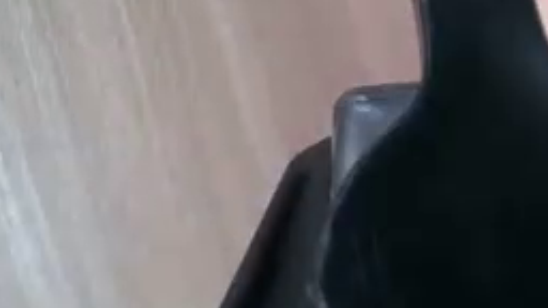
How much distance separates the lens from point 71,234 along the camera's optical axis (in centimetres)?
31.9

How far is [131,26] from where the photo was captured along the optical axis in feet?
1.17

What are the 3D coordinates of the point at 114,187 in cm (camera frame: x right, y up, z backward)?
(-7.1, -1.6, -33.6)

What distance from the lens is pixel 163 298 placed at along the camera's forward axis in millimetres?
341

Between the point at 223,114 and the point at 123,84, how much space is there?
57mm

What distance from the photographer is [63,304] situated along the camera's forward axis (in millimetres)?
312

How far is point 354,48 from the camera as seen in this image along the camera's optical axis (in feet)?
1.50

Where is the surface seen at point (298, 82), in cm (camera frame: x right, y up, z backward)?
(1.6, 4.2, -42.0)

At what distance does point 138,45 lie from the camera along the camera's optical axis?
1.169 feet

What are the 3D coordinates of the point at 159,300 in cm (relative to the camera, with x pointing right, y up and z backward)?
(-5.3, -7.0, -33.9)

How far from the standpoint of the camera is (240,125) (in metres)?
0.39

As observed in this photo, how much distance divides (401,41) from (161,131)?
0.676 ft

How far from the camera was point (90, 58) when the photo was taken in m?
0.34

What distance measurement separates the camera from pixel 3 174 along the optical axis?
1.004 feet
